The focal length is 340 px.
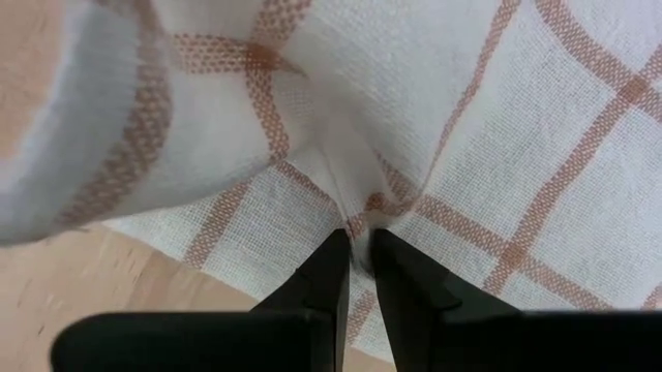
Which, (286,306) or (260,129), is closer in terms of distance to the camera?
(286,306)

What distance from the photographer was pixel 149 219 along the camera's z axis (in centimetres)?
10.7

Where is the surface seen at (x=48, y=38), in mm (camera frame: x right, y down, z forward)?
(-77, -41, 89)

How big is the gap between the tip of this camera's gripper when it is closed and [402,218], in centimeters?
1.6

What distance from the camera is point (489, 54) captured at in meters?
0.106

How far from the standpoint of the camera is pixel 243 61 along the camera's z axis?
0.323 feet

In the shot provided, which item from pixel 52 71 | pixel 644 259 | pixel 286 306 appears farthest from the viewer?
pixel 644 259

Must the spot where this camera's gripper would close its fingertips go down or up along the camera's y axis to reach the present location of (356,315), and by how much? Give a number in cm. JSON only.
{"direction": "down", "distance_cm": 2.5}

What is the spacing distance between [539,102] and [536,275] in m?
0.060

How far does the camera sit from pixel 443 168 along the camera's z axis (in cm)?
11.0

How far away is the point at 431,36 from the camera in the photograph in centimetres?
9.9

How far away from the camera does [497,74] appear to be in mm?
107

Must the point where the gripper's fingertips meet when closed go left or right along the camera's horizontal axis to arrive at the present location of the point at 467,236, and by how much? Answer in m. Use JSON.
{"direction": "right", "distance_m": 0.035}

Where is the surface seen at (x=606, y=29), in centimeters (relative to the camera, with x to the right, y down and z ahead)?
(8.7, -5.1, 10.6)

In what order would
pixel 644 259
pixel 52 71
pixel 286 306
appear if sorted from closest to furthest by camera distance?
pixel 286 306 → pixel 52 71 → pixel 644 259

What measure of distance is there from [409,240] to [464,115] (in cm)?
4.5

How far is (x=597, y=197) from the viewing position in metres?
0.115

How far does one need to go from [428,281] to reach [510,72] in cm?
7.8

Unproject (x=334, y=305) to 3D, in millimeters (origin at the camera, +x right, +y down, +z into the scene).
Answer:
(0, 21, 60)

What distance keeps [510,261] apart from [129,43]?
13.7 centimetres

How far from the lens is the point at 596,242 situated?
4.65 inches

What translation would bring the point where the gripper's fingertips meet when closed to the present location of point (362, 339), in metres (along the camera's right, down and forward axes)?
(0.000, 0.034, 0.009)

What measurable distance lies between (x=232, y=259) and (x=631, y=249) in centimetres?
14.1

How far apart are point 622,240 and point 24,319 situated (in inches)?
8.34

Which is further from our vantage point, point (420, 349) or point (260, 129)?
point (260, 129)

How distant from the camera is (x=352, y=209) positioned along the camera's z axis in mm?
107

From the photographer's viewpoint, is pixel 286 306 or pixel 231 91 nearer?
pixel 286 306
